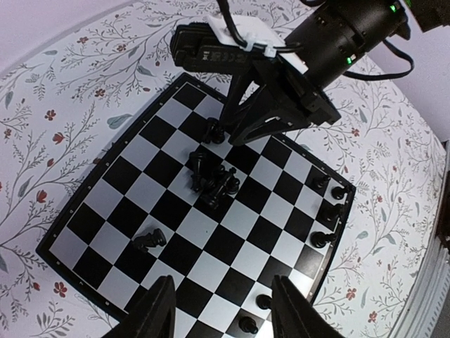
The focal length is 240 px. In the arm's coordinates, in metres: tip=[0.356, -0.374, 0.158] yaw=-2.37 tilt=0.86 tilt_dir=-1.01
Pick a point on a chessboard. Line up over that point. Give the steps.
Chessboard: at (223, 253)
Going straight down, the gripper lands at: (192, 271)
Gap right in the picture ≈ 0.031 m
Gap up in the picture ≈ 0.019 m
Picture right, in the arm's axes = (cos(yaw), sin(yaw)) = (cos(-2.37), sin(-2.37)) = (-0.717, -0.697)
Picture up, in the arm's axes = (-sin(yaw), cos(yaw)) = (0.697, -0.717)
Move = gap right * picture right + gap up * picture up = 0.031 * (-0.717, -0.697) + 0.019 * (0.697, -0.717) = (-0.009, -0.035) m
New position = tip + move = (0.356, -0.374) + (-0.009, -0.035) = (0.347, -0.409) m
Distance to move = sqrt((-0.009)^2 + (-0.035)^2) = 0.036 m
Already lined up (within 0.02 m)? 0.036 >= 0.02, so no
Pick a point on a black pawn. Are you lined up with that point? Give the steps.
Black pawn: at (319, 239)
Going straight down, the gripper lands at: (192, 271)
Gap right in the picture ≈ 0.138 m
Gap up in the picture ≈ 0.029 m
Picture right, in the arm's axes = (cos(yaw), sin(yaw)) = (cos(-2.37), sin(-2.37)) = (-0.717, -0.697)
Picture up, in the arm's axes = (-sin(yaw), cos(yaw)) = (0.697, -0.717)
Move = gap right * picture right + gap up * picture up = 0.138 * (-0.717, -0.697) + 0.029 * (0.697, -0.717) = (-0.079, -0.117) m
New position = tip + move = (0.356, -0.374) + (-0.079, -0.117) = (0.277, -0.491) m
Distance to move = sqrt((-0.079)^2 + (-0.117)^2) = 0.141 m
Lined up (within 0.02 m)? 0.141 >= 0.02, so no
